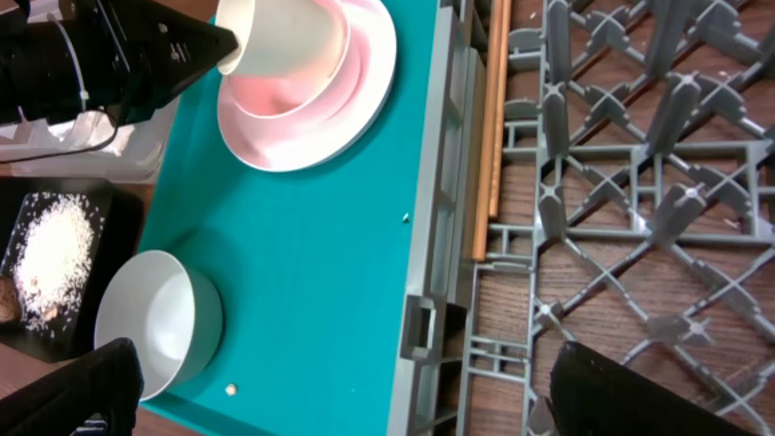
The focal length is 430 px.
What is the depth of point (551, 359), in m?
0.258
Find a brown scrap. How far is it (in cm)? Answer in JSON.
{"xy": [3, 299], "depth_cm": 53.0}
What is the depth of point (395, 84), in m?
0.366
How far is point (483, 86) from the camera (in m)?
0.298
